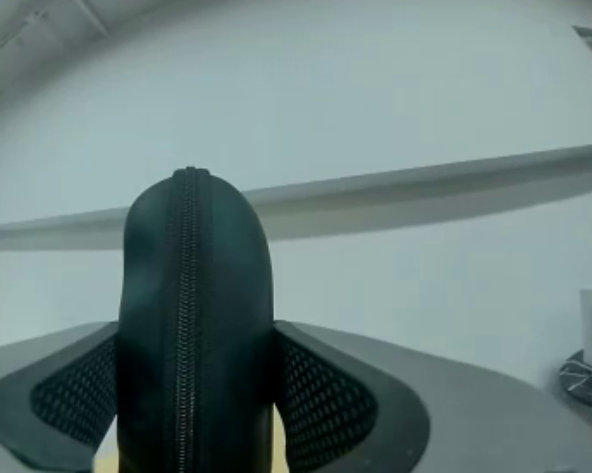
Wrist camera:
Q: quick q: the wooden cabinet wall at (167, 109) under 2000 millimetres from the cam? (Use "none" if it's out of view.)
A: none
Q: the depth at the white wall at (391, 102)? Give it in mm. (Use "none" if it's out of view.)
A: 961
